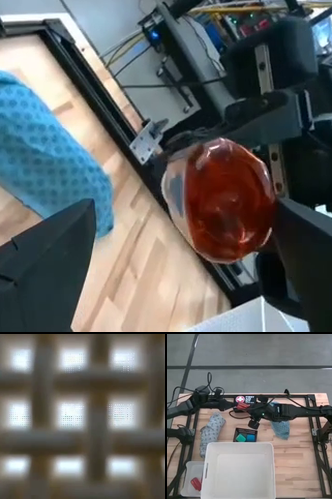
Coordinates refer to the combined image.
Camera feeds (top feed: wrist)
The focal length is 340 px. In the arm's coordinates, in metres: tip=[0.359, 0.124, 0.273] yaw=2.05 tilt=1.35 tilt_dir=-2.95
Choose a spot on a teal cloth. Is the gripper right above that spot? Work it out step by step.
Teal cloth: at (19, 138)
Going straight down, the gripper lands at: (187, 210)
Error right in the image ≈ 0.019 m (as if seen from straight overhead; perspective puts the point's pixel left of the landing spot)
Error up in the image ≈ 0.243 m
Image right, in the arm's axes = (cos(yaw), sin(yaw)) = (cos(2.05), sin(2.05)) = (-0.461, 0.887)
Image up, in the arm's axes = (-sin(yaw), cos(yaw)) = (-0.887, -0.461)
Move = error right × image right + error up × image up = 0.019 × (-0.461, 0.887) + 0.243 × (-0.887, -0.461) = (-0.224, -0.095) m
Goal = tip + move = (0.359, 0.124) + (-0.224, -0.095) = (0.135, 0.029) m
Length of the move = √((-0.224)² + (-0.095)²) = 0.243 m
Lined up (within 0.02 m)? 0.243 ≥ 0.02, so no
